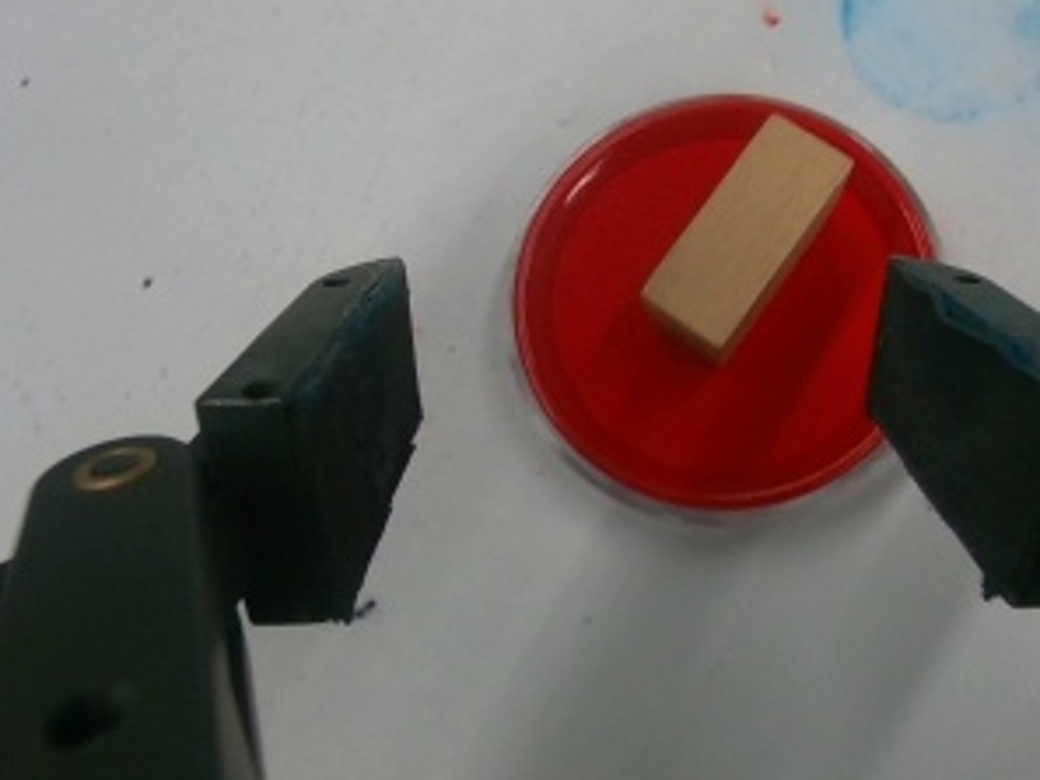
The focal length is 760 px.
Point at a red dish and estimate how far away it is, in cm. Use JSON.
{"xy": [726, 438], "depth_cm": 13.4}
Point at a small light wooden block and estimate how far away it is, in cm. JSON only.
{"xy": [723, 271], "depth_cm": 11.5}
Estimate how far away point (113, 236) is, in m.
0.173
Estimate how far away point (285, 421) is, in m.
0.072
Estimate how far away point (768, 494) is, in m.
0.130
